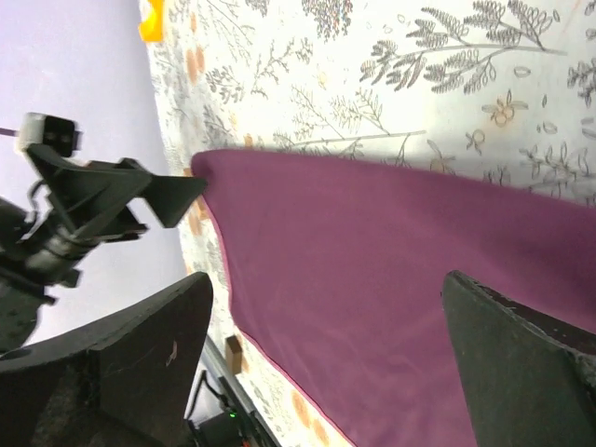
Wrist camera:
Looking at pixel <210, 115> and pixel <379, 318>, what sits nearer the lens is pixel <379, 318>.
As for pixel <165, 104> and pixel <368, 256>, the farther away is pixel <165, 104>.
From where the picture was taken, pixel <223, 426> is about 0.63 m away.
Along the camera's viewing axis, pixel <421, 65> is 0.18 m out.
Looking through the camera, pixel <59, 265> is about 0.45 m away.
